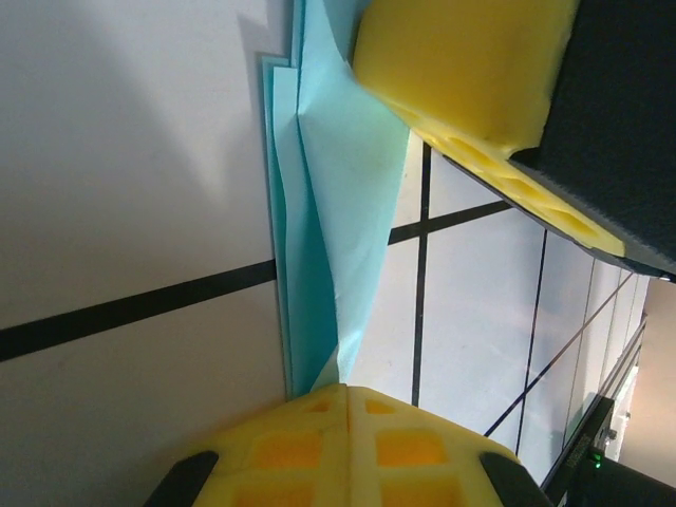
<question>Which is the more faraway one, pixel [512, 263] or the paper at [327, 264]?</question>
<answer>Pixel [512, 263]</answer>
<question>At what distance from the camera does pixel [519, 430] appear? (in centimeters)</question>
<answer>21.3 cm</answer>
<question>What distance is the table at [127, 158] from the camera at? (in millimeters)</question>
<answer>56 mm</answer>
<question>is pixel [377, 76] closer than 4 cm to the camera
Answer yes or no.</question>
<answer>No</answer>
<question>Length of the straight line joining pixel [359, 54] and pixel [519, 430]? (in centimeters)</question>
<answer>20.6 cm</answer>
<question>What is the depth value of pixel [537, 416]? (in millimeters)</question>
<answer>234 mm</answer>
